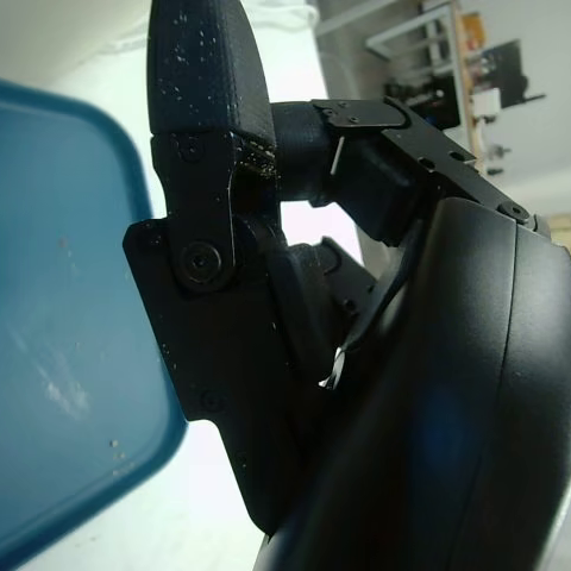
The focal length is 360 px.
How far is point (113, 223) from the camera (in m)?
0.234
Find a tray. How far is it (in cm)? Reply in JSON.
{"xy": [43, 333], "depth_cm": 19.7}
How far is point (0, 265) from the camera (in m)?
0.182
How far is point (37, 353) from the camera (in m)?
0.194
